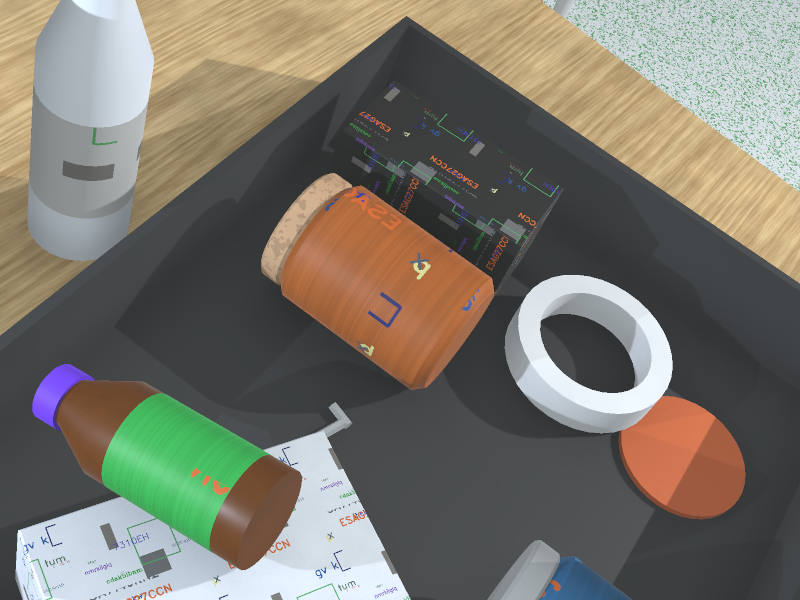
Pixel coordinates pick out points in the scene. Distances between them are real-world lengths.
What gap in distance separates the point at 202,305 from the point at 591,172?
0.278 meters

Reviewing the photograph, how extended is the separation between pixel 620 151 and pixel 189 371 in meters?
0.403

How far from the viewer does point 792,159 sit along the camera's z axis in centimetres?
239.6

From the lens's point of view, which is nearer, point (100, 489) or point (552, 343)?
point (100, 489)

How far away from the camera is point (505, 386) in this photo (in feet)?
2.340

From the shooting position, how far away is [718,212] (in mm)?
875

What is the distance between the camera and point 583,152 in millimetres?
764

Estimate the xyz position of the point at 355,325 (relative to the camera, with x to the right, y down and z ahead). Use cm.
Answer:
(-2.5, 1.5, 65.0)

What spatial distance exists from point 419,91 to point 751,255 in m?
0.256

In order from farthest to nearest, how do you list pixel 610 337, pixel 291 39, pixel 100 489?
pixel 291 39 → pixel 610 337 → pixel 100 489

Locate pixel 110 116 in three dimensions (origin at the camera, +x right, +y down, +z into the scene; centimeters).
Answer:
(-15.0, -9.5, 59.1)

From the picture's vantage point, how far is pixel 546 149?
0.780m

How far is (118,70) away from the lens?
1.880 feet

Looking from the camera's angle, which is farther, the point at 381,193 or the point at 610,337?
the point at 610,337

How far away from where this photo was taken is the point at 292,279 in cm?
65.7

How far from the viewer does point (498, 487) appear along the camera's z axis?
668mm

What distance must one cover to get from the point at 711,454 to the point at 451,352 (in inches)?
7.34
